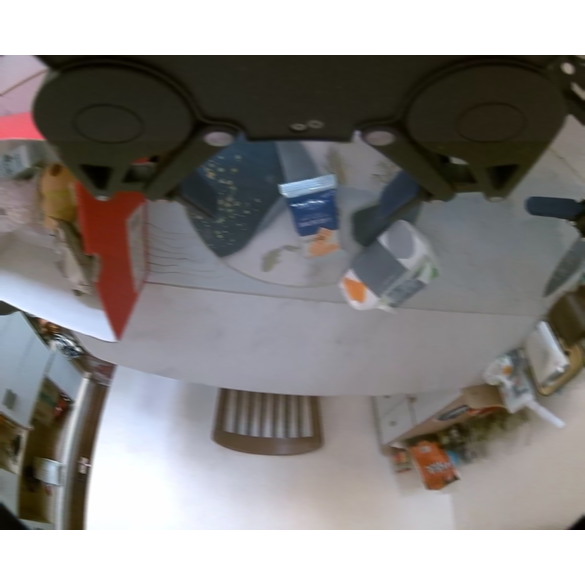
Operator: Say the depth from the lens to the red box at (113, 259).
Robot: The red box at (113, 259) sits about 20.1 centimeters away.
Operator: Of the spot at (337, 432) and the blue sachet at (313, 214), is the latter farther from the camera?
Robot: No.
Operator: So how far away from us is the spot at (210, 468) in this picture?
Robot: Somewhere near 86.9 centimeters.
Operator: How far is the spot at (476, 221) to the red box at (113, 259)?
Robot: That's roughly 38.7 centimeters.
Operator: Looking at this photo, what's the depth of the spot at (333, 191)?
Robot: About 24.1 centimeters from the camera.
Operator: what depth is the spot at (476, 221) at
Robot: Roughly 27.2 centimeters.
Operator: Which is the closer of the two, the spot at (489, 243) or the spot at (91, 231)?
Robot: The spot at (91, 231).
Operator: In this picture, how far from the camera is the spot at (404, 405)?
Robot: Around 93.9 centimeters.
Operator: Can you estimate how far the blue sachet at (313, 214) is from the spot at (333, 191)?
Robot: I get 3.0 centimeters.
